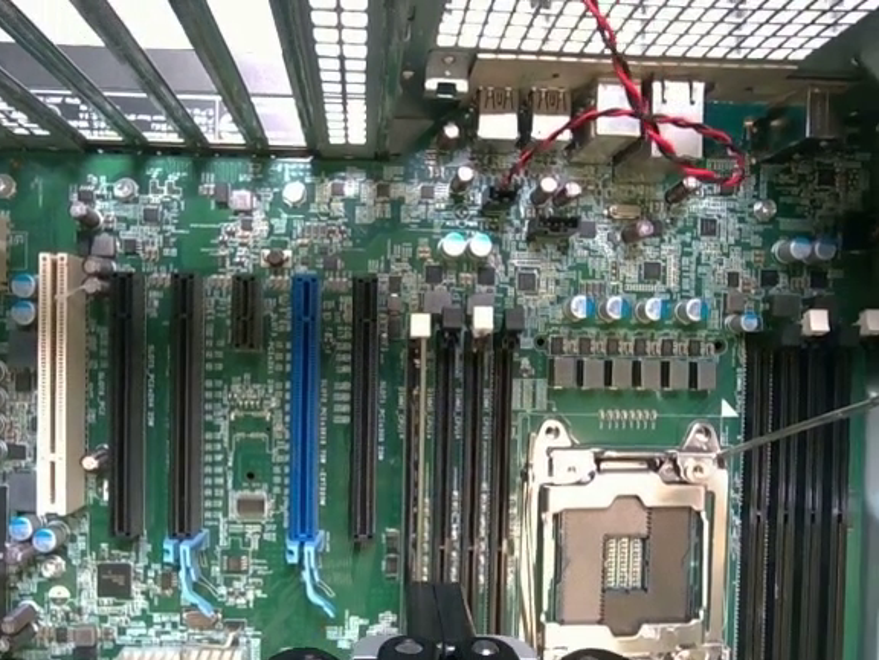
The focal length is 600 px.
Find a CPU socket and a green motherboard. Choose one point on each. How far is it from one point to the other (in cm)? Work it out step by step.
CPU socket: pixel (623, 530), depth ≈ 21.6 cm
Green motherboard: pixel (235, 248), depth ≈ 21.1 cm
Gap in the image plane ≈ 17.1 cm
Depth gap = 21.6 - 21.1 = 0.5 cm
Distance = sqrt(gap in the image plane^2 + depth gap^2) = sqrt(17.1^2 + 0.5^2) = 17.1 cm
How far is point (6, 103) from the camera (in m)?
0.173
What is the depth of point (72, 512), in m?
0.210
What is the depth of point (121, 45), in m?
0.140
